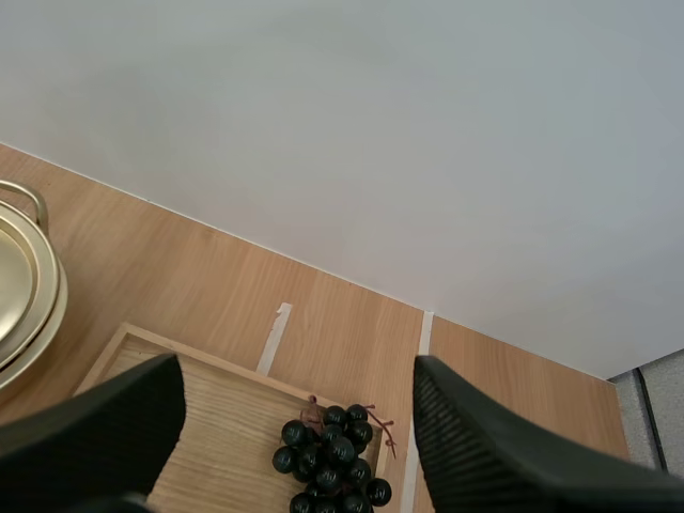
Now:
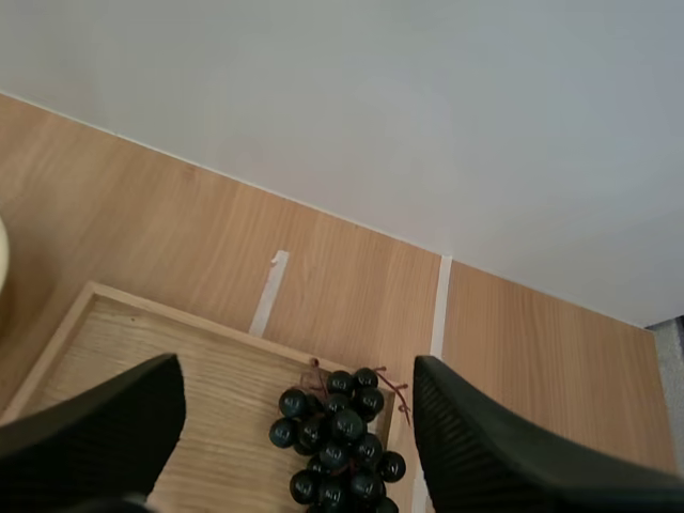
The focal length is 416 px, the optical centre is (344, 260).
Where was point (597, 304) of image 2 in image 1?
[563, 357]
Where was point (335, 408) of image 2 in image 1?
[330, 436]
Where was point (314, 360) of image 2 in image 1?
[313, 397]
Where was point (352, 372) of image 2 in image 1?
[345, 408]
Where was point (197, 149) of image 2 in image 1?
[217, 215]
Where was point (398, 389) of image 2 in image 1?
[385, 425]
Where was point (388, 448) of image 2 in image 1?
[376, 475]
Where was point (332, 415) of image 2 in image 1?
[328, 443]
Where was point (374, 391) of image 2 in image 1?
[364, 423]
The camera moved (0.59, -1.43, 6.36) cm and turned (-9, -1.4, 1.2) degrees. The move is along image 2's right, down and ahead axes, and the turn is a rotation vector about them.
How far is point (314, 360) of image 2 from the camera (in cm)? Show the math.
Match in image 1: (313, 397)
Lens distortion: small
Corrected for the turn = (313, 397) rotated by (9, 1.4, -1.2) degrees = (326, 328)
Parallax in y = 328 - 360 = -32 px
Pixels from centre = 328 - 260 = 68 px
Depth = (focal length · move down - pixels from centre · move ahead) / parallax = (416 · (-1.43) - 68 · 6.36) / (-32) = (-594.88 - 432.48) / (-32) = -1027.36 / (-32) = 32.1 cm
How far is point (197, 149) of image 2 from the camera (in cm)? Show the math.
Match in image 1: (217, 215)
Lens distortion: small
Corrected for the turn = (217, 215) rotated by (9, 1.4, -1.2) degrees = (223, 150)
Parallax in x = 223 - 197 = 26 px
Pixels from centre = 223 - 344 = -121 px
Depth = (focal length · move right - pixels from centre · move ahead) / parallax = (416 · 0.59 - (-121) · 6.36) / 26 = (245.44 - (-769.56)) / 26 = 1015 / 26 = 39.0 cm
